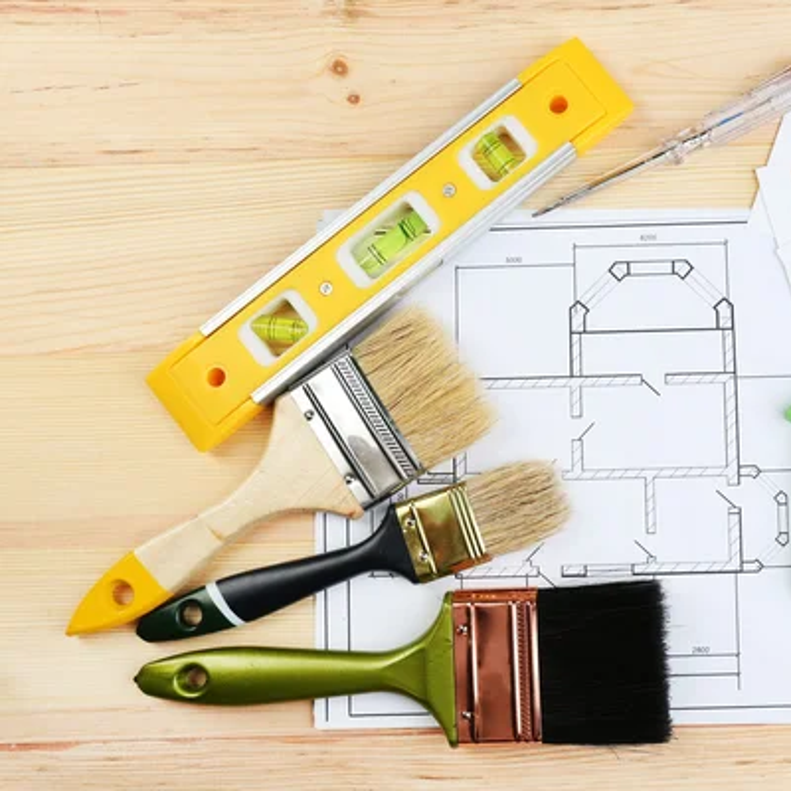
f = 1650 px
**Question:** Estimate the true distance between the paintbrush with black handle at (390, 548) and the paint brush at (477, 667). Round it.
**Answer:** Around 2 inches

**Question:** Estimate the true distance between the yellow spirit level at (386, 242) and the architectural blueprint at (671, 479). Round it.
**Answer:** Around 6 inches

**Question:** Please report the distance between the lens and the yellow spirit level at (386, 242). Round it.
**Answer:** Around 26 inches

